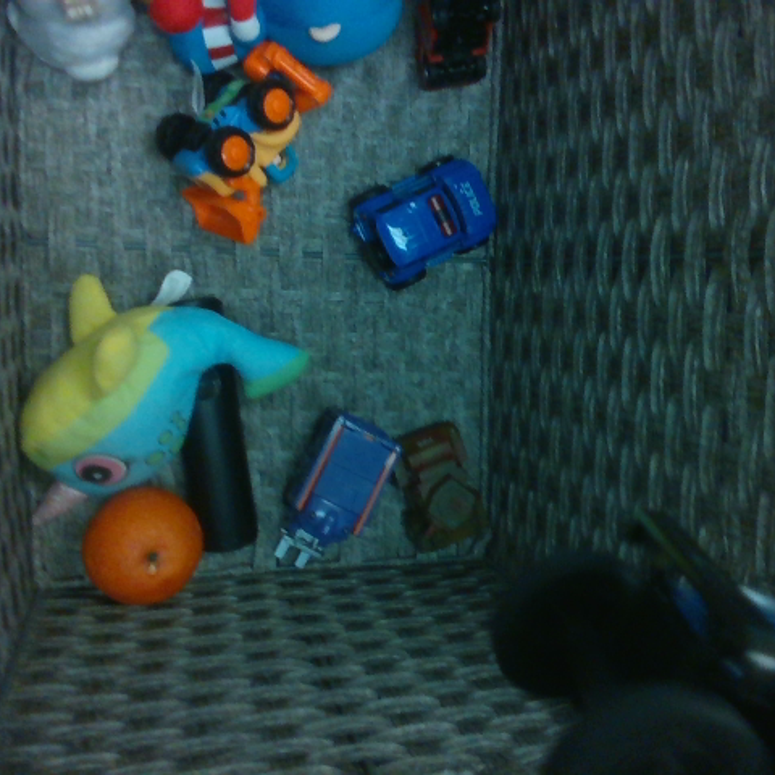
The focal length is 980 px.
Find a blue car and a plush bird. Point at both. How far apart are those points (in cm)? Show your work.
Blue car: pixel (420, 218), depth ≈ 60.0 cm
Plush bird: pixel (123, 397), depth ≈ 53.8 cm
Gap across the image ≈ 19.5 cm
Depth gap = 60.0 - 53.8 = 6.2 cm
Distance = √(gap across the image² + depth gap²) = √(19.5² + 6.2²) = 20.5 cm
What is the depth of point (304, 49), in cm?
55.8
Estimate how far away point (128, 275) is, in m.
0.59
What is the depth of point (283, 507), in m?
0.65
